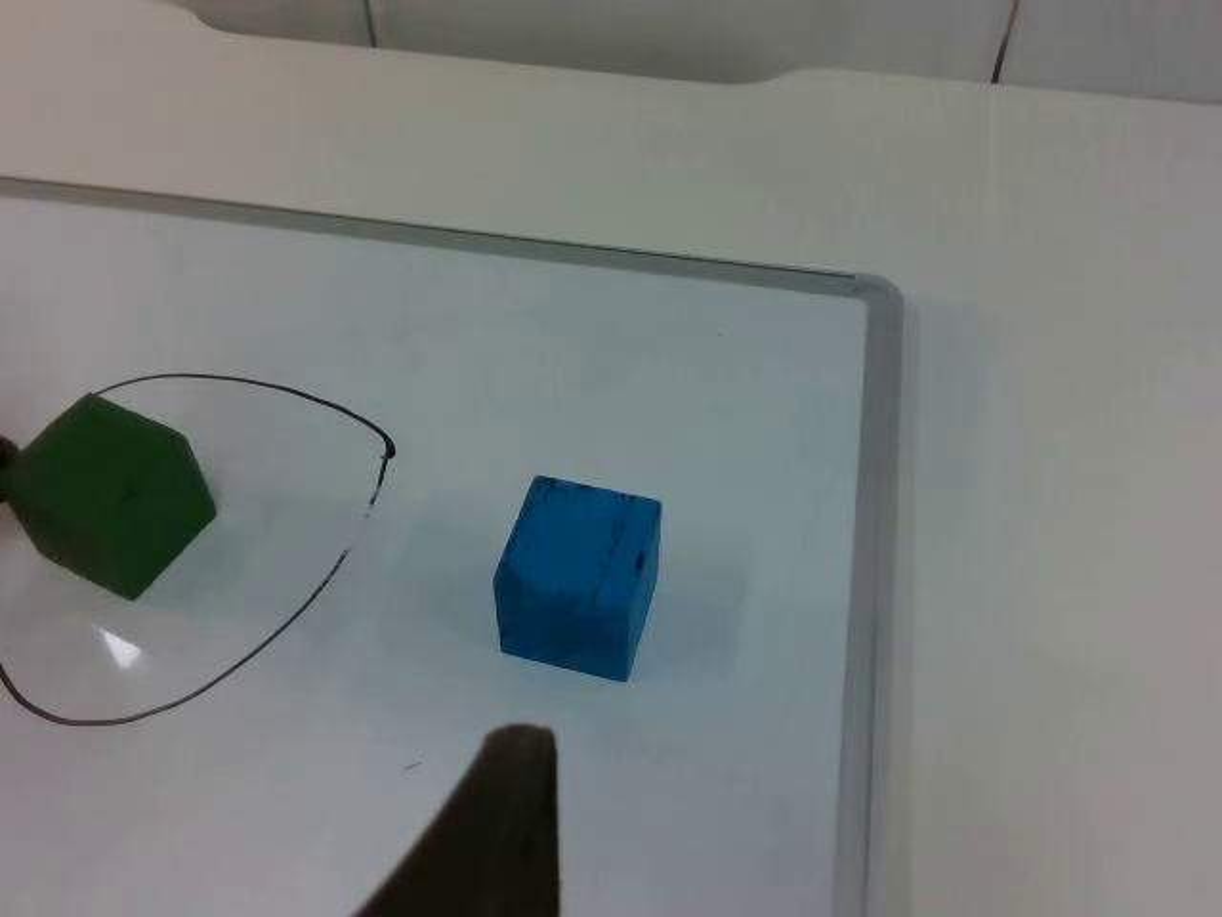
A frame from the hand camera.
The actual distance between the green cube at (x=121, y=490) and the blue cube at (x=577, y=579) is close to 6.6 in.
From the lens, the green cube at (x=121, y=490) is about 16.5 in away.
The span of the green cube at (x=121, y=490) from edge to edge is 2.6 in.
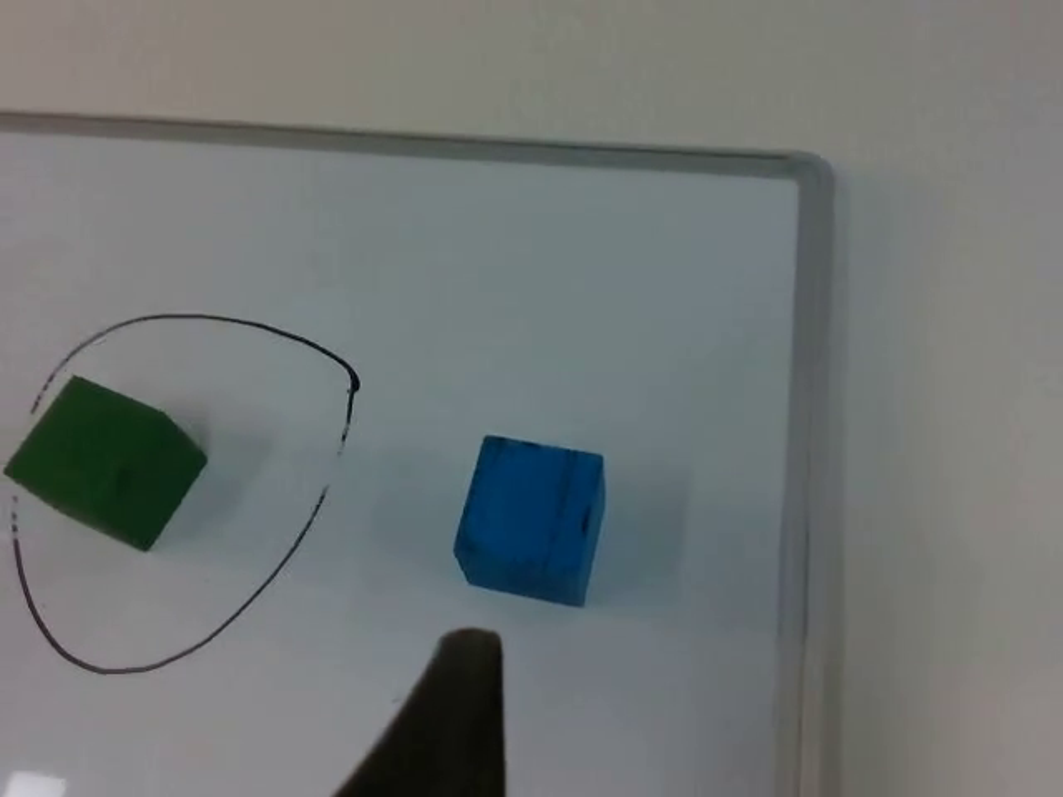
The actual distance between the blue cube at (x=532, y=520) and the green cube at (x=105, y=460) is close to 6.8 in.
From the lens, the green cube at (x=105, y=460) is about 16.0 in away.
